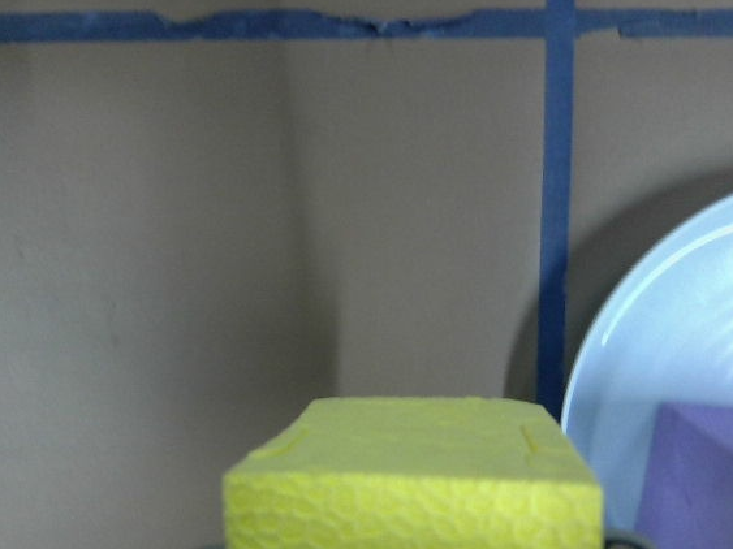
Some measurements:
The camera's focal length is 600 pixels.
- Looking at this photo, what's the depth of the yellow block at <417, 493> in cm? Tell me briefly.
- Close to 9.6 centimeters.
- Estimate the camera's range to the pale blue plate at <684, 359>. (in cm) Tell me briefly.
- Somewhere near 21.5 centimeters.
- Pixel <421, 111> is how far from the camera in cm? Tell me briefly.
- 21.0 centimeters, roughly.
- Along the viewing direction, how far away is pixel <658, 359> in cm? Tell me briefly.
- Looks like 21.5 centimeters.
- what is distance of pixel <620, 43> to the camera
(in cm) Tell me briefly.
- Approximately 20.8 centimeters.
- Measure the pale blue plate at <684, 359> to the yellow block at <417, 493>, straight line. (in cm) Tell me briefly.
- Roughly 16.0 centimeters.
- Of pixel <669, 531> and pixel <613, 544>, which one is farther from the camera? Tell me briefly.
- It would be pixel <669, 531>.
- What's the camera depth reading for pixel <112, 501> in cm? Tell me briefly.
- It's about 22.7 centimeters away.
